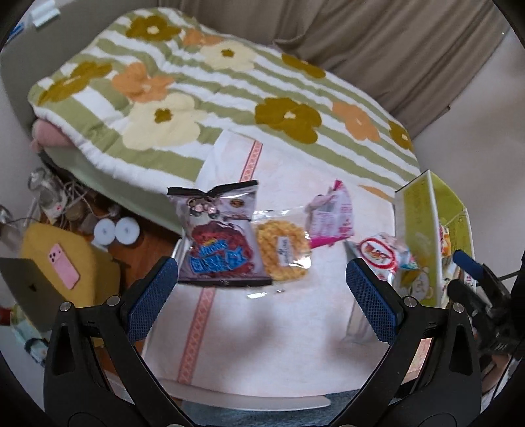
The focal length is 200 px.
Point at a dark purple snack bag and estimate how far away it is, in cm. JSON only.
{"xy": [223, 255], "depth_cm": 18.1}
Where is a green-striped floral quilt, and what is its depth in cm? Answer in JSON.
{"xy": [146, 100], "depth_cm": 47.2}
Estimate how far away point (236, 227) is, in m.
0.189
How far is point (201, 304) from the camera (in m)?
0.203
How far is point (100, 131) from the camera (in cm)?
37.1
